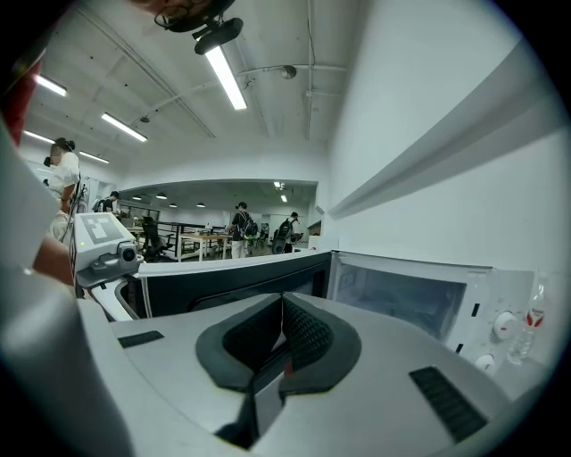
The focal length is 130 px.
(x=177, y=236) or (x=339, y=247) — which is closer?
(x=339, y=247)

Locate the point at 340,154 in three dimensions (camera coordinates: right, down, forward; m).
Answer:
(0.774, -0.972, 1.648)

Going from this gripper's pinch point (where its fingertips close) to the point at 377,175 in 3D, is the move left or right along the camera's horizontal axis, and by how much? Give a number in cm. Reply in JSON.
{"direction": "right", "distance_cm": 65.0}

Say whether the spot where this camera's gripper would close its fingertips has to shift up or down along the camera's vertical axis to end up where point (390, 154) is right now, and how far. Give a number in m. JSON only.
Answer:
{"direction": "up", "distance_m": 0.457}

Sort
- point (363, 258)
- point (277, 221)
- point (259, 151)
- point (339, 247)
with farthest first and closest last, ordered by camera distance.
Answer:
point (277, 221), point (259, 151), point (339, 247), point (363, 258)

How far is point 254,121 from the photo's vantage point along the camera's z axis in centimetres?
237.6

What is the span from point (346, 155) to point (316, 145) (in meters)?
1.48

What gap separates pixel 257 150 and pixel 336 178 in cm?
190.2

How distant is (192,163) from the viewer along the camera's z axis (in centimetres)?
293.6

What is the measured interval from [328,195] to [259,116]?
2065 mm

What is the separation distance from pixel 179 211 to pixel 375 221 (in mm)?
5998

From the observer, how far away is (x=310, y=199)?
14.967 feet

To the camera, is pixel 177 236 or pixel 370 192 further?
pixel 177 236

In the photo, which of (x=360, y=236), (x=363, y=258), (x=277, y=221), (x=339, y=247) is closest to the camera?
(x=363, y=258)

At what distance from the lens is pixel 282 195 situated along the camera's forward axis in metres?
4.65

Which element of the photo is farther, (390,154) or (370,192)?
(370,192)

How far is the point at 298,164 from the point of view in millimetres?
2630

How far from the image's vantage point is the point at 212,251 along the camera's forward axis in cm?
411.3

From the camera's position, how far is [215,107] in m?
1.96

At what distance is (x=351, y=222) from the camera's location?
1.61m

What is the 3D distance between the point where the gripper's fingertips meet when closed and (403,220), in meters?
0.96

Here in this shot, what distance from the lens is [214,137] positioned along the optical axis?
288.5 centimetres

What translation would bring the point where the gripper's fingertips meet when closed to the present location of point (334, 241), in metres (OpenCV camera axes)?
(0.792, 0.191, 1.921)

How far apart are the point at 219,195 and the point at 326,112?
4148mm

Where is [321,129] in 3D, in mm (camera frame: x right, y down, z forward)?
(728, -1848, 2234)

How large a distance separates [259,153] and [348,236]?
2.45 metres

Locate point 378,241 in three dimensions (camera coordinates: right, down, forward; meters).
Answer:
(0.769, 0.127, 0.961)
